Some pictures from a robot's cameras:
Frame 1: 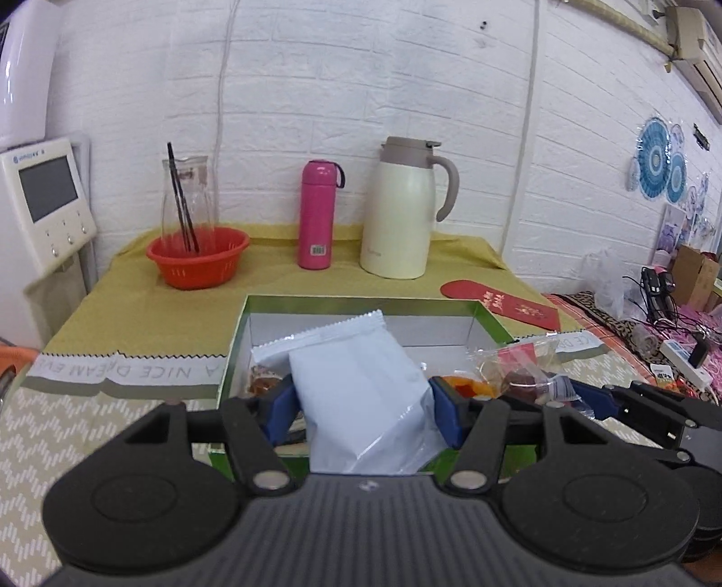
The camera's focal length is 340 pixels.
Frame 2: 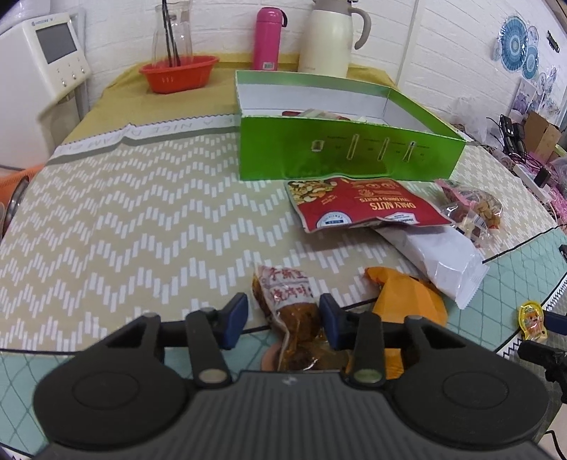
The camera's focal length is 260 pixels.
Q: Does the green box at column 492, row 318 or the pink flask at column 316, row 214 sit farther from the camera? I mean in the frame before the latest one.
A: The pink flask
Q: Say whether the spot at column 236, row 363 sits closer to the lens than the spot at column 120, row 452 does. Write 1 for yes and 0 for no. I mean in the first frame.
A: 0
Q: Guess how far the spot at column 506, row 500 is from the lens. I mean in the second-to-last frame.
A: 0.051 m
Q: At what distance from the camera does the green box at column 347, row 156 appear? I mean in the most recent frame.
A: 0.258 m
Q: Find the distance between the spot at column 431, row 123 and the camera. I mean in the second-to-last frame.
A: 0.622 m
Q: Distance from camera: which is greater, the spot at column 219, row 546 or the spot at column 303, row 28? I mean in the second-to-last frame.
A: The spot at column 303, row 28
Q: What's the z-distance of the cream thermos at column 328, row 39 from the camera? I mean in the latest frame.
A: 0.507 m
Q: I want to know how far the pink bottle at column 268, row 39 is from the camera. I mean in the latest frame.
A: 0.504 m
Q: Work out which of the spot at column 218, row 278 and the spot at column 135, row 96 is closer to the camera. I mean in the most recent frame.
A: The spot at column 218, row 278
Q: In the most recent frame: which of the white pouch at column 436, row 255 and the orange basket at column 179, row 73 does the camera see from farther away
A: The orange basket
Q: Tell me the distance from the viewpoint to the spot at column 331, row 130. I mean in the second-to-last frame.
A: 0.583 m
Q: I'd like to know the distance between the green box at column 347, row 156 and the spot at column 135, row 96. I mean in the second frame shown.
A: 0.484 m
